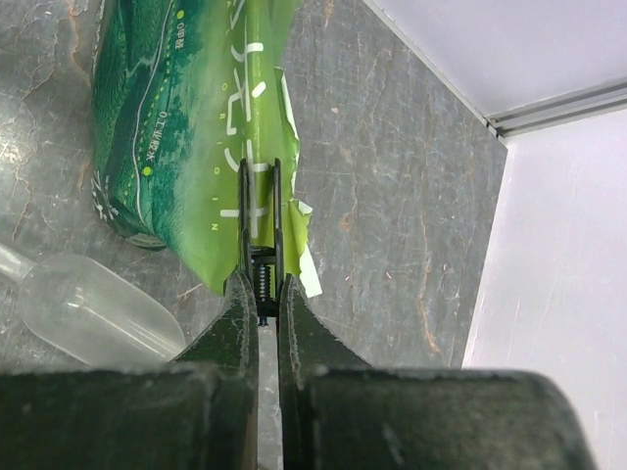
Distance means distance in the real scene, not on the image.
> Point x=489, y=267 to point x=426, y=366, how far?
18.7 cm.
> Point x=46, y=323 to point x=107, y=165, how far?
13.4 cm.
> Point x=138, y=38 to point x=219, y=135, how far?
9.8 cm.
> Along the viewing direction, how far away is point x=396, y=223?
52.4 cm.
